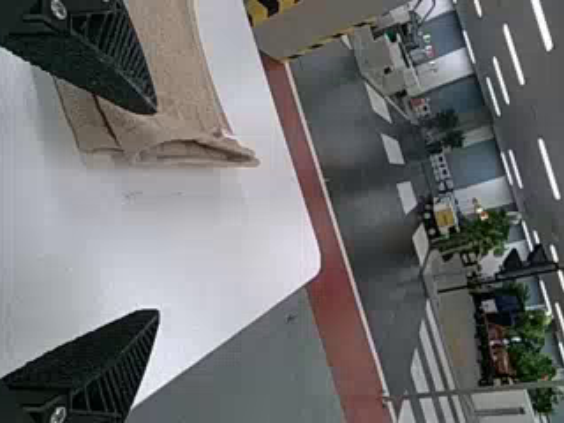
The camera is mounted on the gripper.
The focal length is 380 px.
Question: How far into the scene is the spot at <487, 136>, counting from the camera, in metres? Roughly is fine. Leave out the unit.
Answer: 13.76

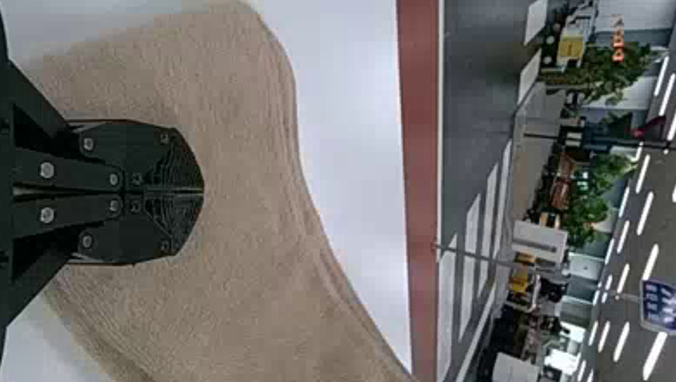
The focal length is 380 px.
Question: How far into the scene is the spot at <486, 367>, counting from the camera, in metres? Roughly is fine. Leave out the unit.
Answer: 7.91

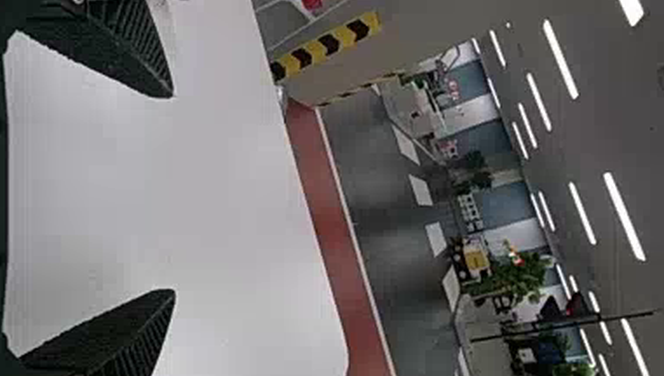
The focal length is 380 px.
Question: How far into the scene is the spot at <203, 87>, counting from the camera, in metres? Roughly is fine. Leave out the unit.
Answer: 0.39

